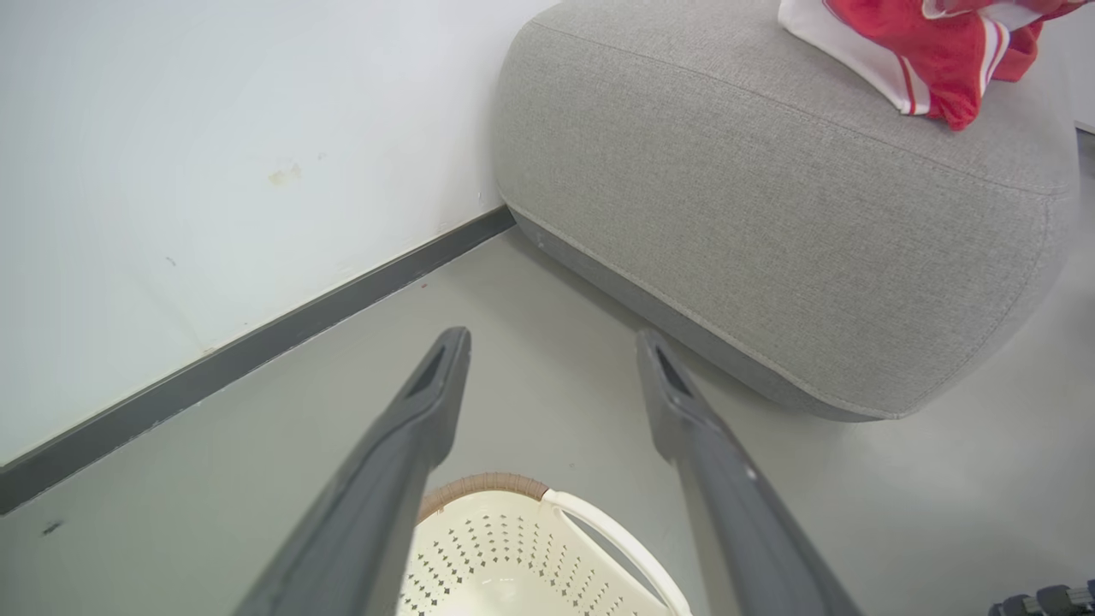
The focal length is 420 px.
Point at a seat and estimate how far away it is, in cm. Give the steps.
Position in the image: (726, 214)
Edge pixels: (743, 380), (804, 44)
Apparent span = sqrt((804 - 743)^2 + (380 - 44)^2) = 341 px
Physical span ≈ 31.8 cm
Depth = focal length * physical span / apparent span = 420 * 31.8 / 341 = 39.2 cm
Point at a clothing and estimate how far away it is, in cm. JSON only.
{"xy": [932, 52], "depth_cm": 25.7}
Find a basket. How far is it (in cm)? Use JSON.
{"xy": [478, 483], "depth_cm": 29.0}
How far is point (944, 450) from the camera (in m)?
0.478
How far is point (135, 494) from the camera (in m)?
0.405
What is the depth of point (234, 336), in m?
0.479
